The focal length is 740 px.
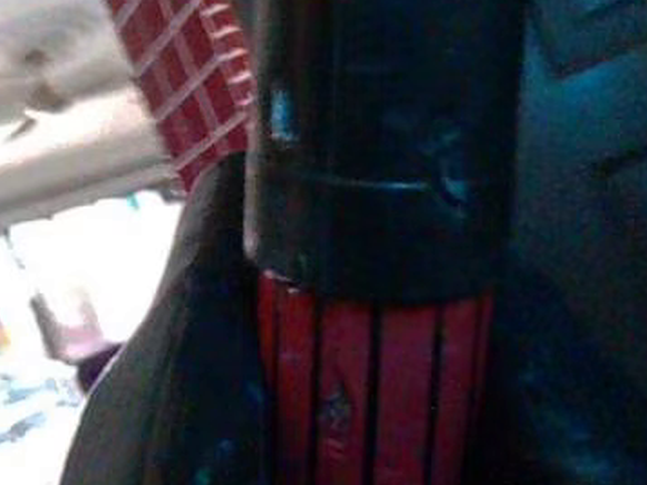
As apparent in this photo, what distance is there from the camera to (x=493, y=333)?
6.6cm

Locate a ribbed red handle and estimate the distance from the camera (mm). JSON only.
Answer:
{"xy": [372, 460], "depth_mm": 63}

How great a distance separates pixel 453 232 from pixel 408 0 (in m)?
0.02

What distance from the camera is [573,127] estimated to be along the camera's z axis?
0.56 metres

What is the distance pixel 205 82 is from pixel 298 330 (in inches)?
21.92

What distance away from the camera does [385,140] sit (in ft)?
0.18

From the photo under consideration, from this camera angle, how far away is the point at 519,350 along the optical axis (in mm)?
64

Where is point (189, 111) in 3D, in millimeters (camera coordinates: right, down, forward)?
(-115, -112, 625)

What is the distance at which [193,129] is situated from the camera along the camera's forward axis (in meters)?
0.63

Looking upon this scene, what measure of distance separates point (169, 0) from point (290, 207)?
579 millimetres

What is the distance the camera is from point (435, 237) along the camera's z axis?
5.7cm

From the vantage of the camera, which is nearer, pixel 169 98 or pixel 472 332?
pixel 472 332

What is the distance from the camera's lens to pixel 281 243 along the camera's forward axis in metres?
0.06

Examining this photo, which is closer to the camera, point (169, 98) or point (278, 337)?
point (278, 337)

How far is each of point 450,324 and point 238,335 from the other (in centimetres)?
1.8

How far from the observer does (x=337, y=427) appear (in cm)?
6.2

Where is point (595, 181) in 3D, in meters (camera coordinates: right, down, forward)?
(0.202, -0.046, 0.560)

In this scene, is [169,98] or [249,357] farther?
[169,98]
